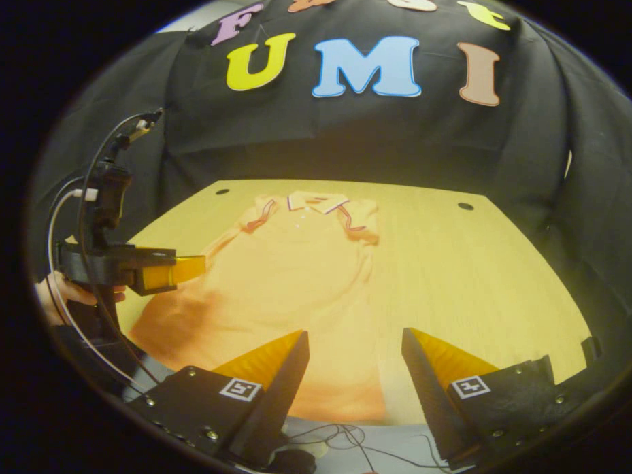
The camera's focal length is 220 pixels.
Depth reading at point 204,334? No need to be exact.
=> 0.25 m
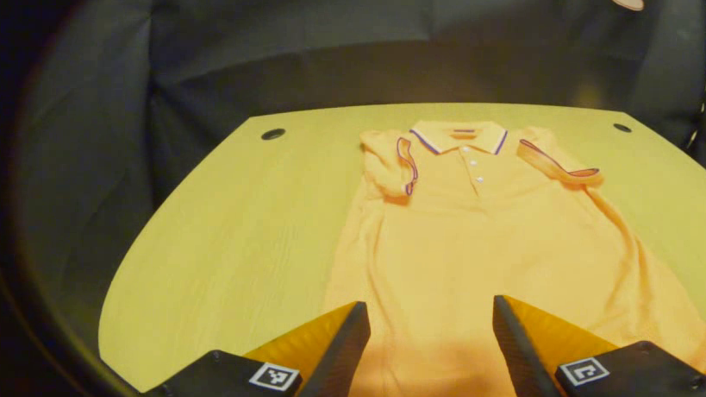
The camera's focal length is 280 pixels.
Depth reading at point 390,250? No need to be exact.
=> 0.29 m
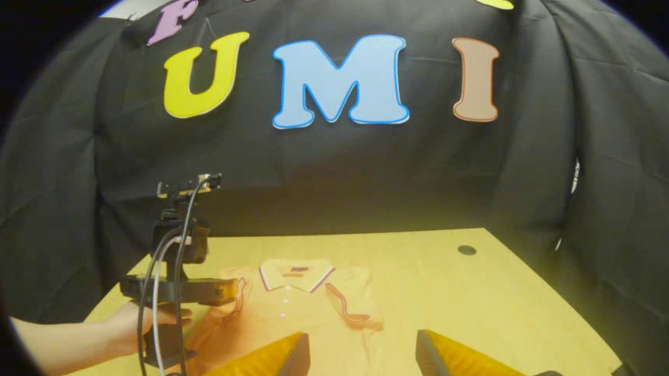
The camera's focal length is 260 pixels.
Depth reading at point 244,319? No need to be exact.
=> 0.37 m
